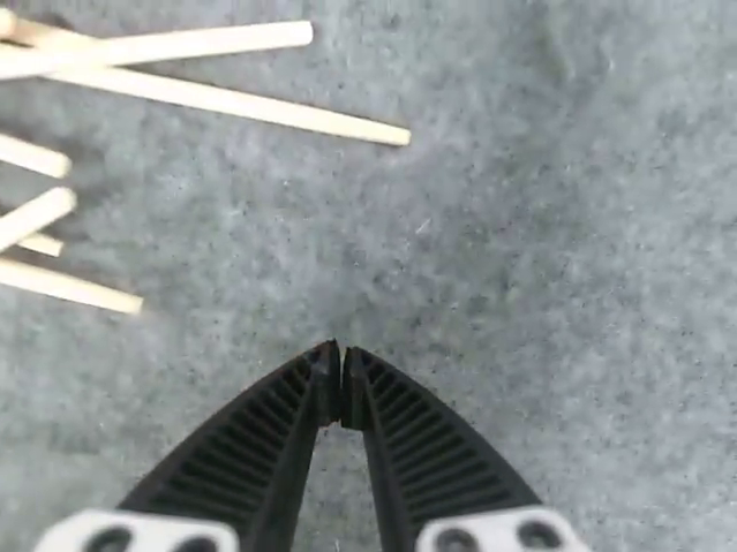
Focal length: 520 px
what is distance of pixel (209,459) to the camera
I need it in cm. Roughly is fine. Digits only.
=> 9
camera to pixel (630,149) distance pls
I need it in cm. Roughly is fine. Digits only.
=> 15
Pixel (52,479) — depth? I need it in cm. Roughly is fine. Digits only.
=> 13
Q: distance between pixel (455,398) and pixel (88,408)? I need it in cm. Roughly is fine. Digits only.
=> 9
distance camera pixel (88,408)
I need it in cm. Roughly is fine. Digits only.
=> 13
